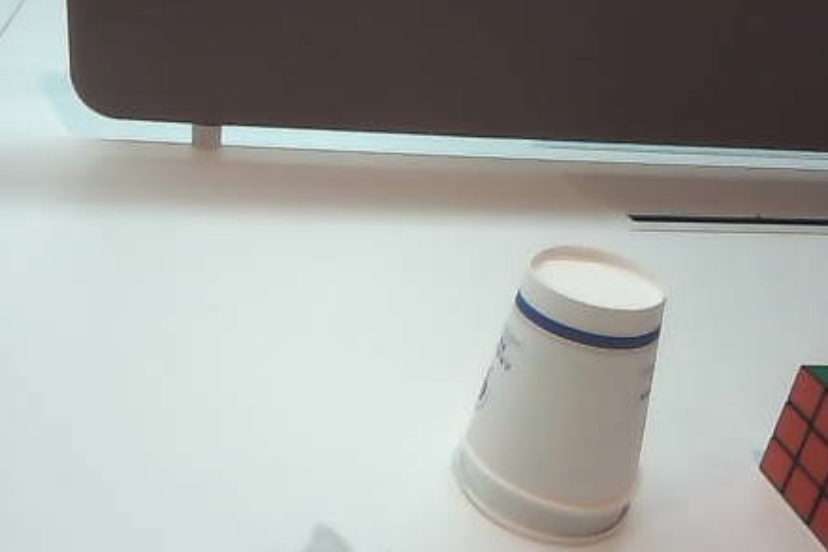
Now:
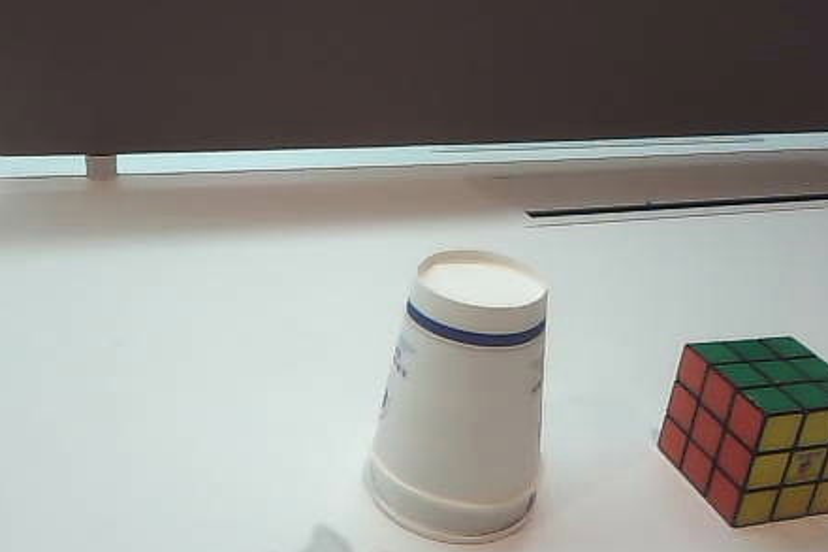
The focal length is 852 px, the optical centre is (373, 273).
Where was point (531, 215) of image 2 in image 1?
[636, 219]
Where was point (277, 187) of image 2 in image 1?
[375, 170]
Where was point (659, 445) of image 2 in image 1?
[761, 467]
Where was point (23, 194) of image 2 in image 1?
[131, 157]
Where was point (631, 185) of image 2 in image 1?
[739, 196]
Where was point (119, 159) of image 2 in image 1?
[224, 130]
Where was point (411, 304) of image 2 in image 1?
[521, 297]
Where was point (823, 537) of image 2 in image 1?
out of view
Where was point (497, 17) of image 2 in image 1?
[615, 13]
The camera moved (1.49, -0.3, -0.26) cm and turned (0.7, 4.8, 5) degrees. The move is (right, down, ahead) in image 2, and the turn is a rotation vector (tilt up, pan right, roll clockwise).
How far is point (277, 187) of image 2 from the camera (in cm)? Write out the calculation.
Same point in image 1: (375, 170)
Lens distortion: small
Without the rotation = (375, 170) rotated by (-0.7, -4.8, -5) degrees = (295, 184)
Disparity in x = 295 − 277 = 18 px
Pixels from centre = 295 − 373 = -78 px
Depth = (focal length × move right − pixels from centre × move ahead) / disparity = (852 × 1.49 − (-78) × (-0.26)) / 18 = (1269.48 − 20.28) / 18 = 1249.2 / 18 = 69.4 cm
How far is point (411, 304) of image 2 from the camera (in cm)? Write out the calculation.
Same point in image 1: (521, 297)
Lens distortion: small
Without the rotation = (521, 297) rotated by (-0.7, -4.8, -5) degrees = (450, 297)
Disparity in x = 450 − 411 = 39 px
Pixels from centre = 450 − 373 = 77 px
Depth = (focal length × move right − pixels from centre × move ahead) / disparity = (852 × 1.49 − 77 × (-0.26)) / 39 = (1269.48 − (-20.02)) / 39 = 1289.5 / 39 = 33.1 cm
